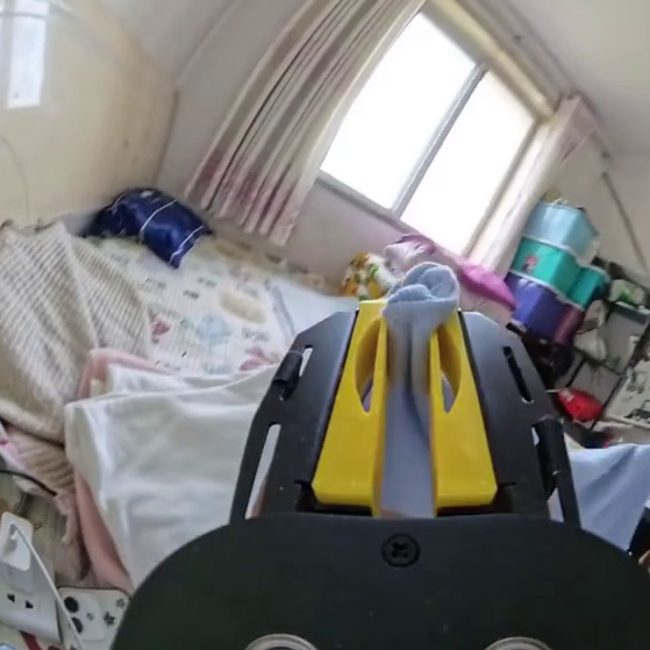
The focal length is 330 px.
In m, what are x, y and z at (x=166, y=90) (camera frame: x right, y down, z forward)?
(-0.933, -1.194, 1.401)

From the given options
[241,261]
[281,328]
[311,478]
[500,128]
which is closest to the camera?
[311,478]

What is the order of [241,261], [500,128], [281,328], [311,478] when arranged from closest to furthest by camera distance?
[311,478] → [281,328] → [241,261] → [500,128]

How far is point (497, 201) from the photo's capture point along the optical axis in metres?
2.409

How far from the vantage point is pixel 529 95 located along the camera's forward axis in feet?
6.420

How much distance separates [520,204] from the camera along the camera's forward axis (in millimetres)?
2150

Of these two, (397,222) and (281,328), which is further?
(397,222)

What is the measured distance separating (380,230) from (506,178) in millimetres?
1316

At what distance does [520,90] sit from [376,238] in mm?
1875

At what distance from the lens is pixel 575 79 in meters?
1.683

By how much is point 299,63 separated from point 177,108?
770mm

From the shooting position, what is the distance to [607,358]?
1874mm

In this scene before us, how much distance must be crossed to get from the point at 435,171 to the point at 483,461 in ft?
8.782

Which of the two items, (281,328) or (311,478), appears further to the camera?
(281,328)

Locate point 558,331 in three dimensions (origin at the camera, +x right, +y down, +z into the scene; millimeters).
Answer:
(1823, 90, 2132)

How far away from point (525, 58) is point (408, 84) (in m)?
1.098

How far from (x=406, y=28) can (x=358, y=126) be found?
0.874 metres

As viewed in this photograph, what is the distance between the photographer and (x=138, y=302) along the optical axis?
2.435ft

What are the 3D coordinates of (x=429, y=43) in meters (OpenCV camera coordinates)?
(0.656, -2.108, 1.787)

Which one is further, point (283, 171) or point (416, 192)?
point (416, 192)

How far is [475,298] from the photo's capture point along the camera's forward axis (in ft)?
5.540

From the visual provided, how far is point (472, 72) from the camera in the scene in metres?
1.924

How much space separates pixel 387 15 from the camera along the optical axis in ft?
4.800
